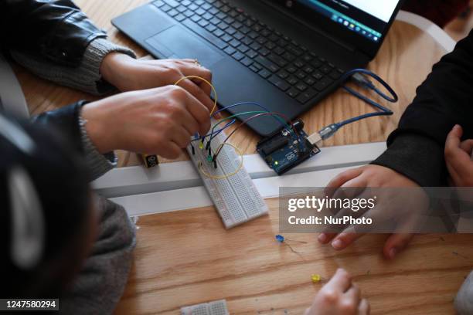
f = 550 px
Find the distance between the usb connector at pixel (323, 134) and the camera. Reply in plain English.

The distance from the camera to the usb connector at pixel (323, 134) is 0.634m.

From where this photo was taken, how far away is the point at (308, 128)? Reply in plain English.

Relative to the camera, the point at (308, 128) sits at a depth of 0.647m.

Checking: how far is the usb connector at pixel (323, 134) from the point at (141, 165)? Reply in plain English.

A string stretched from the usb connector at pixel (323, 134) to the point at (141, 165) would measure 0.209m.

Estimate how far from the lens the point at (312, 104) is. Reply in plain English.

Along the camera's viewing axis, the point at (312, 104) is 0.656m out.

What depth does the camera see the point at (272, 160) at? Reply in plain English.

The photo places the point at (272, 160) at a depth of 0.617m.

For this image, determine the depth of the point at (141, 165). Reply in plain English.

The distance from the camera to the point at (141, 165) comes out to 0.609m.

Compute the norm of the vector from the point at (308, 128) to the point at (312, 104). Reply in plain English.

Taking depth into account, the point at (308, 128) and the point at (312, 104) are 0.031m apart.

